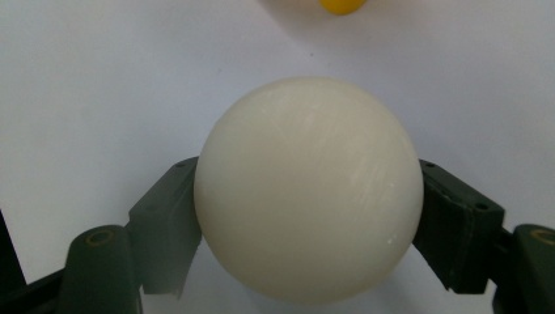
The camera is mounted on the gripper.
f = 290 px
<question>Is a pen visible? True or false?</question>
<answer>False</answer>
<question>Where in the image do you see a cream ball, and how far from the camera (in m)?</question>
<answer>(305, 190), 0.06 m</answer>
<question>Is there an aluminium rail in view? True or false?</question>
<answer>False</answer>
